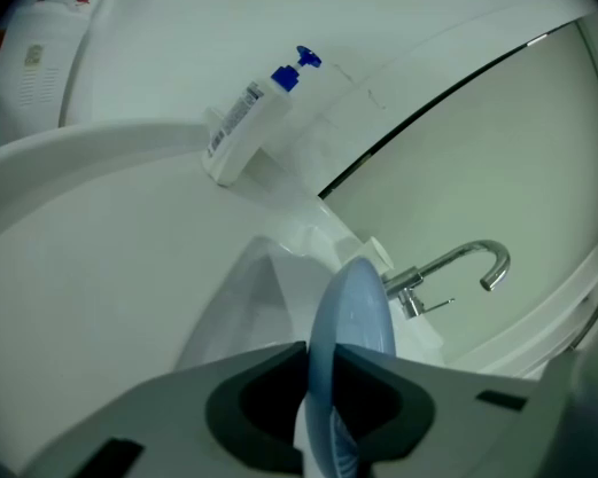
I'm trying to figure out how much farther back the spot at pixel <452, 212> is than the soap bottle at <249, 122>. Any idea? A rough figure will do.
about 9 inches
I'm trying to figure out how much farther back the curved faucet at <455, 255> is than the spot at pixel <197, 349>. Any idea? A rough figure will do.
about 6 inches
I'm trying to figure out how much farther back the spot at pixel <383, 166> is than the spot at pixel <204, 177>. Any idea? A rough figure will do.
about 8 inches
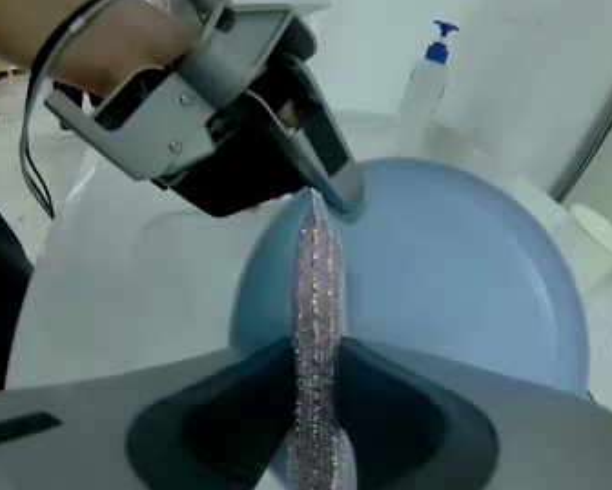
I'm trying to figure out how much farther back the spot at pixel <390, 121> is than the spot at pixel <438, 53>. Any idea? A rough figure will do.
about 6 inches
I'm trying to figure out how much farther back the spot at pixel <405, 46> is than the spot at pixel <319, 277>. Any idea? A rough figure will do.
about 14 inches
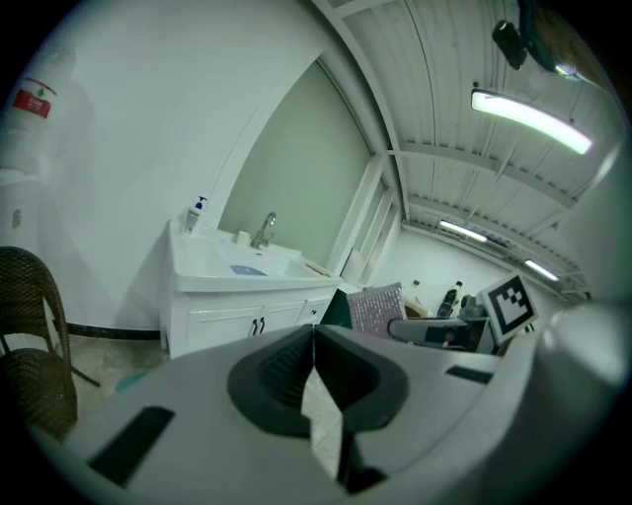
I'm trying to figure out how much farther back the spot at pixel <370, 280> is than the scrubber at <376, 310>. Any idea? A rough figure will do.
about 134 inches
I'm trying to figure out how much farther back the spot at pixel <341, 250> is than the spot at pixel <332, 339>. Any idea? A rough figure will do.
about 78 inches
